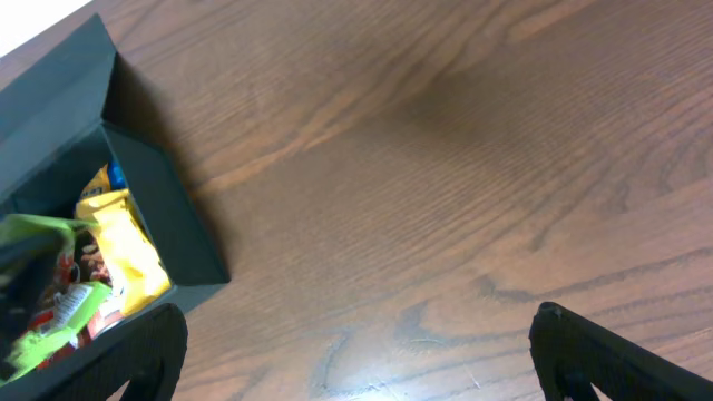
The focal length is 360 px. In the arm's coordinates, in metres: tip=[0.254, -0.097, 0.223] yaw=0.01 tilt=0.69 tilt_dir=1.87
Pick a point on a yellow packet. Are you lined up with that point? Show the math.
Yellow packet: at (139, 279)
Where the gripper would land if lowered straight down: (416, 297)
Error right in the picture ≈ -0.229 m
Error up in the picture ≈ 0.014 m
Picture right, in the arm's axes = (cos(yaw), sin(yaw)) = (cos(0.01), sin(0.01)) = (1.000, 0.010)
Picture up, in the arm's axes = (-sin(yaw), cos(yaw)) = (-0.010, 1.000)
Move = error right × picture right + error up × picture up = -0.229 × (1.000, 0.010) + 0.014 × (-0.010, 1.000) = (-0.229, 0.012) m
Goal = tip + move = (0.254, -0.097) + (-0.229, 0.012) = (0.025, -0.085) m
Distance to move = √((-0.229)² + 0.012²) = 0.229 m
Lined up (within 0.02 m)? 0.229 ≥ 0.02, so no
